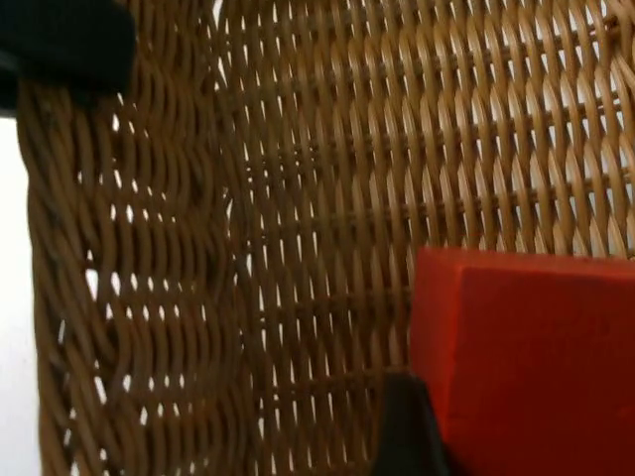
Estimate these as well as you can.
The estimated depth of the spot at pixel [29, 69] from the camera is 14.3cm.
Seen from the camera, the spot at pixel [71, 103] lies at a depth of 15.3cm.
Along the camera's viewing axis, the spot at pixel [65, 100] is 15.1cm out.
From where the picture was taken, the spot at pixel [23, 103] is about 14.5cm away.
